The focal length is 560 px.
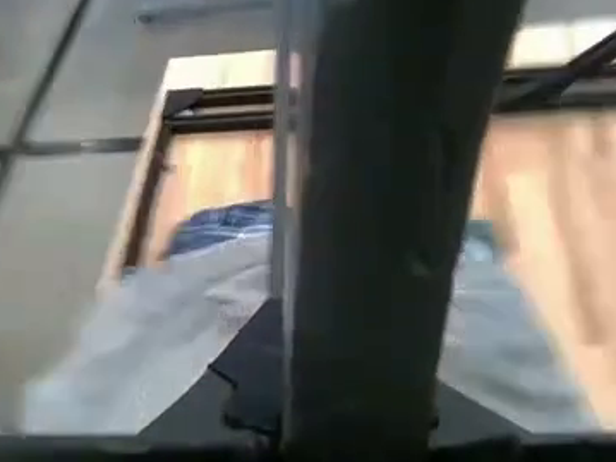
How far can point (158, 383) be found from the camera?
20.24 inches

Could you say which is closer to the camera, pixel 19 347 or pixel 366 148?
pixel 366 148

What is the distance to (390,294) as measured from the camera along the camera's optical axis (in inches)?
2.14

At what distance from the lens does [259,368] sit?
74 millimetres

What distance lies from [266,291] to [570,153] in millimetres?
474

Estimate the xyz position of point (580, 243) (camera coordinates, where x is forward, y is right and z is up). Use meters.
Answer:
(0.662, 0.306, -0.014)

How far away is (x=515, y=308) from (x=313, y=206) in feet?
1.763

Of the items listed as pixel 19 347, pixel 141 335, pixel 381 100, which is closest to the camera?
pixel 381 100

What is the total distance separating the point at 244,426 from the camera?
2.33 inches

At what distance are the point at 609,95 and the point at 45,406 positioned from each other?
2.642 feet

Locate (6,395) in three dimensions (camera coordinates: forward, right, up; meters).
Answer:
(1.407, -0.811, -0.443)

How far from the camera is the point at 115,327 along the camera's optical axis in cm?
56.8

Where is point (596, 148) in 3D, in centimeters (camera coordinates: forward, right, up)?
(74.5, 36.4, 10.5)

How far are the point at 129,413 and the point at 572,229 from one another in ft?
1.739

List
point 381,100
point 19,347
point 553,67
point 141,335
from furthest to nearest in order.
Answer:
point 19,347, point 553,67, point 141,335, point 381,100

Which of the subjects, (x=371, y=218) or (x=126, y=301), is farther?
(x=126, y=301)

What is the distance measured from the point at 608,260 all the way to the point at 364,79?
683 millimetres

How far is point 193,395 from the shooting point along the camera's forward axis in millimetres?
66

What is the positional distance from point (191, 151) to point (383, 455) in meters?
0.786

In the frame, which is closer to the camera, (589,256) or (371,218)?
(371,218)

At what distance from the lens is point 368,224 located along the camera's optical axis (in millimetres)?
52

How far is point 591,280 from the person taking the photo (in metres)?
0.633

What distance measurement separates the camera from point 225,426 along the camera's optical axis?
0.059 metres
